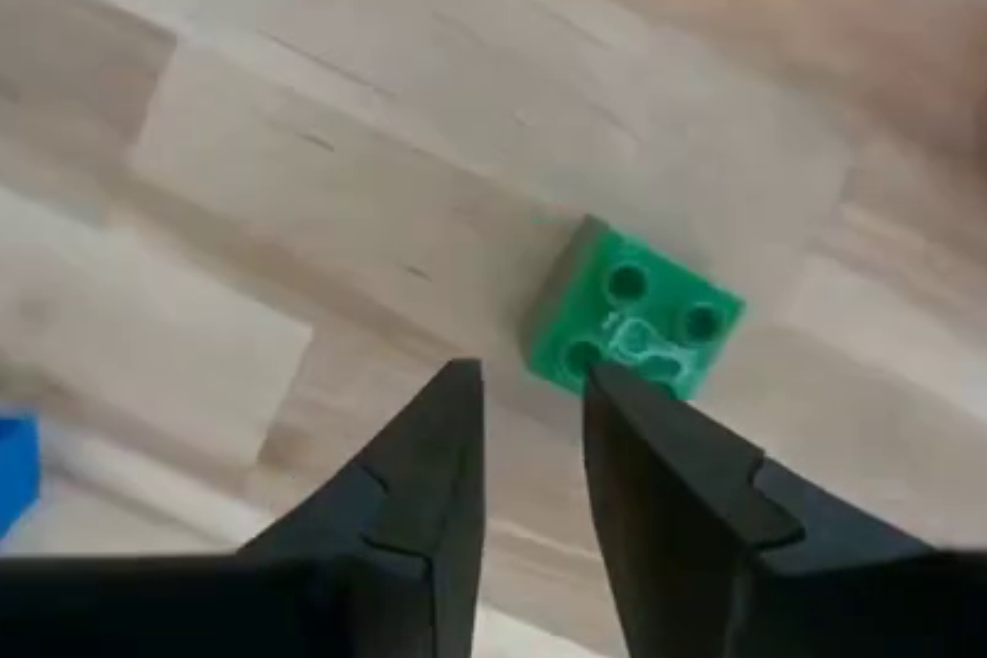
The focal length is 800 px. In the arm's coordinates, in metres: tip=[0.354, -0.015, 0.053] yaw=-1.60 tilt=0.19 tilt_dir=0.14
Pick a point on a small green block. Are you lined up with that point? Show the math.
Small green block: pixel (634, 313)
Going straight down, the gripper lands at: (525, 286)
Error right in the image: about 0.021 m
Error up in the image: about -0.001 m
Image right, in the arm's axes = (cos(yaw), sin(yaw)) = (cos(-1.60), sin(-1.60)) = (-0.029, -1.000)
Image up, in the arm's axes = (-sin(yaw), cos(yaw)) = (1.000, -0.029)
Move = error right * image right + error up * image up = 0.021 * (-0.029, -1.000) + (-0.001) * (1.000, -0.029) = (-0.002, -0.021) m
Target = tip + move = (0.354, -0.015) + (-0.002, -0.021) = (0.352, -0.036) m
Distance to move = sqrt((-0.002)^2 + (-0.021)^2) = 0.021 m
Lined up (within 0.02 m)? 0.021 >= 0.02, so no
